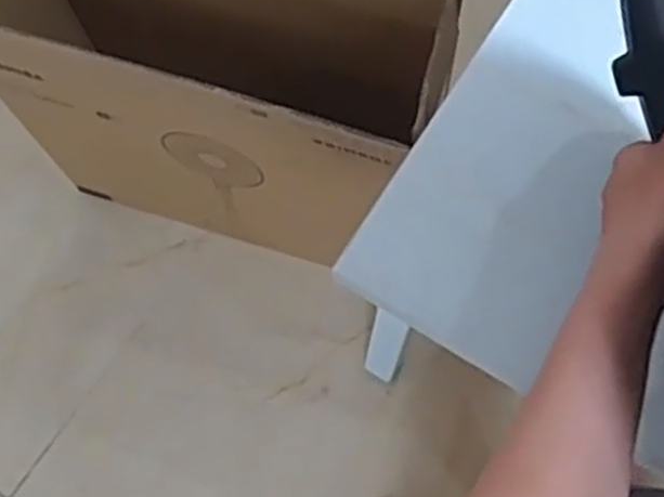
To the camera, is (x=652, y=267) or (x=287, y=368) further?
(x=287, y=368)

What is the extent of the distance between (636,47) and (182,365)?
97.1 centimetres

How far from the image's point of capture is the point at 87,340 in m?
1.43

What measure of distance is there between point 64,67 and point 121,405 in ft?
1.95

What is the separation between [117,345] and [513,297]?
35.81 inches

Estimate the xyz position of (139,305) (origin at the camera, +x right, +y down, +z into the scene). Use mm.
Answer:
(-320, 95, 1433)

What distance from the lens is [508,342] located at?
26.55 inches

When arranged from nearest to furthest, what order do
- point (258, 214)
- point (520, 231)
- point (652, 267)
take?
point (652, 267)
point (520, 231)
point (258, 214)

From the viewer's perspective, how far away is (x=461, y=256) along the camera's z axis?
0.68 m

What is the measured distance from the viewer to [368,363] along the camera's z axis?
53.94 inches

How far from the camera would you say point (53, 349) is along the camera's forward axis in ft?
4.72

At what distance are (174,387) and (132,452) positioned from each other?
0.12 meters

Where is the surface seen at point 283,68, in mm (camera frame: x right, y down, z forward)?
(-63, -236, 1105)

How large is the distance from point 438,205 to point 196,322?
0.81m

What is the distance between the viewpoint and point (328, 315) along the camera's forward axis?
1396mm

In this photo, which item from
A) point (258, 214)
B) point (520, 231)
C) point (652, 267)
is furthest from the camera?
point (258, 214)

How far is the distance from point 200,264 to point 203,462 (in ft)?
1.05

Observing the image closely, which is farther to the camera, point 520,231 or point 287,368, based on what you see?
point 287,368

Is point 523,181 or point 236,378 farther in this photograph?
point 236,378

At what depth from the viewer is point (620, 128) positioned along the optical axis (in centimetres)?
69.6

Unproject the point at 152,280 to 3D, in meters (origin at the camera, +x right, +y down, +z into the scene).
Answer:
(-0.299, 0.054, 1.437)

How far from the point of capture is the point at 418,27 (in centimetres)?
97.0

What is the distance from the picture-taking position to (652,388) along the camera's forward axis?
0.67m
